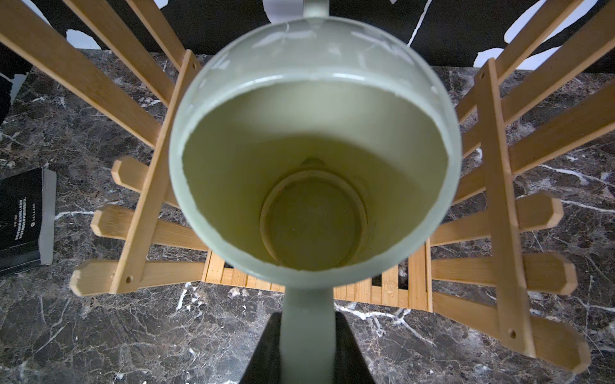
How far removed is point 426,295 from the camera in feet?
0.83

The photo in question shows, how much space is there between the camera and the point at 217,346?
0.897 ft

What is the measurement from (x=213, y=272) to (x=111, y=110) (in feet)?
0.64

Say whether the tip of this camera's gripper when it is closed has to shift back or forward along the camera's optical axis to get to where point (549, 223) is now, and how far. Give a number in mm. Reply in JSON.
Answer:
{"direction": "forward", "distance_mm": 34}

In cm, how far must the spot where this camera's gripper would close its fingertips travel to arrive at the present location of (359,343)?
21.4

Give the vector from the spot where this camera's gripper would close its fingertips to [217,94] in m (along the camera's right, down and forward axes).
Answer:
(-0.027, -0.080, -0.030)

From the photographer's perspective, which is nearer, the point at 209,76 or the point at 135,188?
the point at 209,76

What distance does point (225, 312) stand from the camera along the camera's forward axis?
283 millimetres

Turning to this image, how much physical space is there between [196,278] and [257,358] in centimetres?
23.4

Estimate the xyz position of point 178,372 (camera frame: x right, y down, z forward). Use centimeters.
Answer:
(-15.9, 20.5, 26.9)

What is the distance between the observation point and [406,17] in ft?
1.02

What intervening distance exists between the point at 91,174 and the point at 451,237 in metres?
0.52

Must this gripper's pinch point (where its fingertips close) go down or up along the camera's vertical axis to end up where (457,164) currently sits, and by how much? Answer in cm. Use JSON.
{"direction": "up", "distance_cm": 6.0}

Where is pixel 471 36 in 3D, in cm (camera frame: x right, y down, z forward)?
(25.0, -22.5, 32.2)

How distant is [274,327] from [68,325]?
395 millimetres

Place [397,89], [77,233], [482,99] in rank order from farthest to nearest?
1. [77,233]
2. [482,99]
3. [397,89]

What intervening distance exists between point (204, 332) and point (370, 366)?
21.0cm

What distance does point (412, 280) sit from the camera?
25.9cm

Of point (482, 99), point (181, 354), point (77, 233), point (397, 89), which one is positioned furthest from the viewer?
point (77, 233)

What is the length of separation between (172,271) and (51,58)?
0.574ft

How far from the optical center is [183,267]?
0.24m

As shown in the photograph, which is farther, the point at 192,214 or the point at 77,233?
the point at 77,233

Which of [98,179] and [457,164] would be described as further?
[98,179]

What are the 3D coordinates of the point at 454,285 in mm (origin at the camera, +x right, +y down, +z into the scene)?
(190, 104, 272)

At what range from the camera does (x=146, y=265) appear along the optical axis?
184 mm

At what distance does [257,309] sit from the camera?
28.1 cm

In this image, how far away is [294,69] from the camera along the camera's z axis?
61 millimetres
